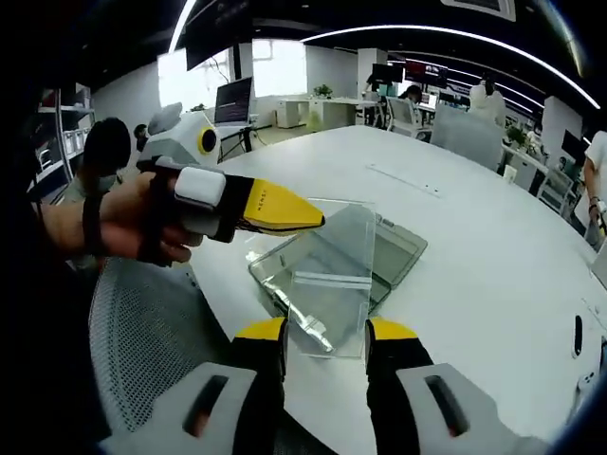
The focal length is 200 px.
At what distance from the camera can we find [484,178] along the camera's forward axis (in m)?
0.633

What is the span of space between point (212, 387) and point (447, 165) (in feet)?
3.052

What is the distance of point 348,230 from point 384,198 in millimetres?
381

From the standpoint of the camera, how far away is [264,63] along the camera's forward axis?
11.142 feet

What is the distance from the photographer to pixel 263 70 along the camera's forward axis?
349.2 cm

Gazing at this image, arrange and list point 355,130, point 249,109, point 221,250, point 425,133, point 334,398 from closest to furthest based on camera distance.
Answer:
point 334,398, point 221,250, point 249,109, point 355,130, point 425,133

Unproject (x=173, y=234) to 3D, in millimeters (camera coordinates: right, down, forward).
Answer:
(-114, 2, 126)

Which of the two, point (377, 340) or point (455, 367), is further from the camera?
point (455, 367)

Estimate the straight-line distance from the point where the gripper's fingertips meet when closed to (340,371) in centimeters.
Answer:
12.9

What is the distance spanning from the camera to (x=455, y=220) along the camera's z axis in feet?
1.332

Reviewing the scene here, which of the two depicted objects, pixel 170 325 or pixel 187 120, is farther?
pixel 170 325

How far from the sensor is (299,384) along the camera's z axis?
18.2 centimetres

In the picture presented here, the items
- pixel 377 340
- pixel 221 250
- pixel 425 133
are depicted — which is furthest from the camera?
pixel 425 133

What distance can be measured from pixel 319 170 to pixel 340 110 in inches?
155.82

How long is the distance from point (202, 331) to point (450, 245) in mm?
459

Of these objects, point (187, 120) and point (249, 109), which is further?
point (249, 109)

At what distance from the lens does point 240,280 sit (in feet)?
0.985

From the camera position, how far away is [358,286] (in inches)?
4.74

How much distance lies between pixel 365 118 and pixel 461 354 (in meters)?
4.398

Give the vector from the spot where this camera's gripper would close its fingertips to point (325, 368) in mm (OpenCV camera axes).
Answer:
(-4, 107, 71)

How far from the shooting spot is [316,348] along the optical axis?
0.350 feet

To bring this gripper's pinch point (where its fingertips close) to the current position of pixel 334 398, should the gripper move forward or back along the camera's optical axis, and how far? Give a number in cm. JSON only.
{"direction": "forward", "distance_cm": 4.0}

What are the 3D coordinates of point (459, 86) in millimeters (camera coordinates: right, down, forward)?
(3892, -4046, 3413)

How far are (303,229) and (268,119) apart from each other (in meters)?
5.133

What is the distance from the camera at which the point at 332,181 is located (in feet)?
1.794

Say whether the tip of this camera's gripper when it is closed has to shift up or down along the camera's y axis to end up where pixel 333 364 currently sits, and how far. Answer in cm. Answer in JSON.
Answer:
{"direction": "down", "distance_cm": 10.4}

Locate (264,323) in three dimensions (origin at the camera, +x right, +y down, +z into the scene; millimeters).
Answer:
(-29, 48, 94)
